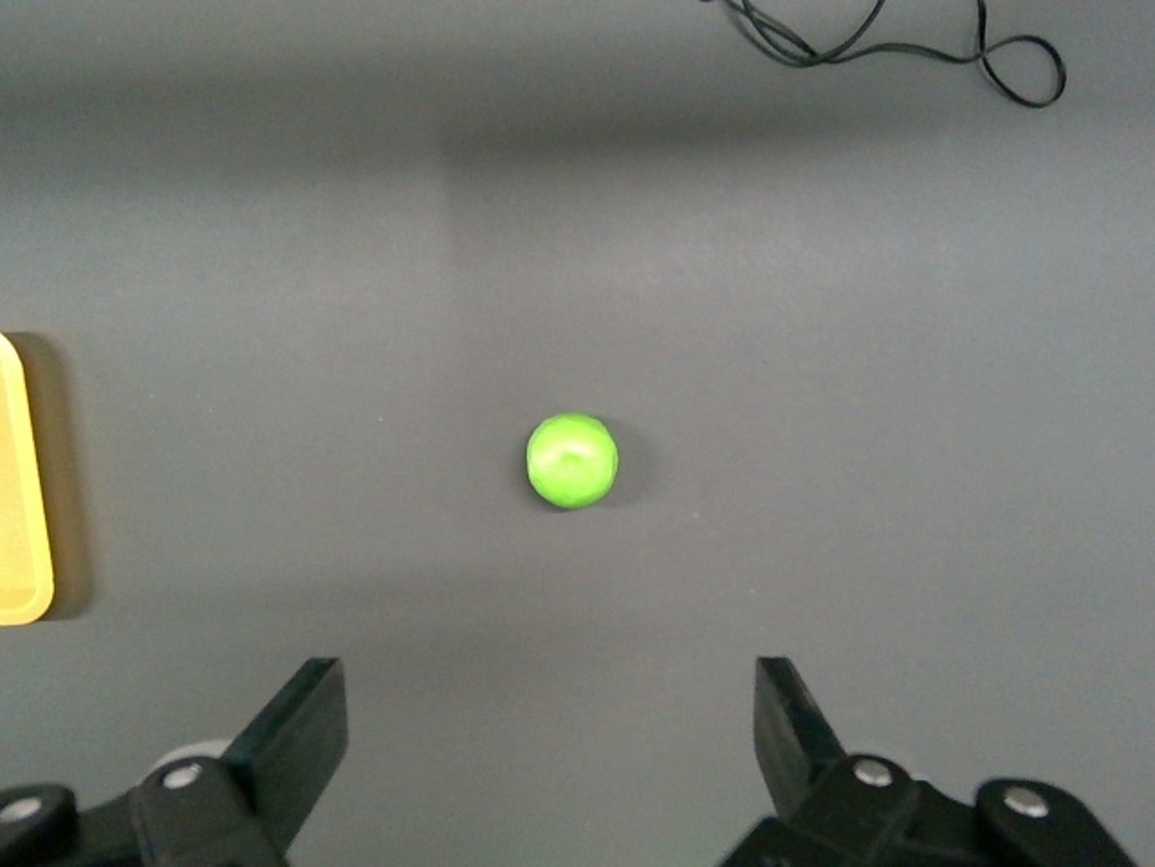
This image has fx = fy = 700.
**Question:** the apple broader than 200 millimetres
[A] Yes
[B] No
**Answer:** B

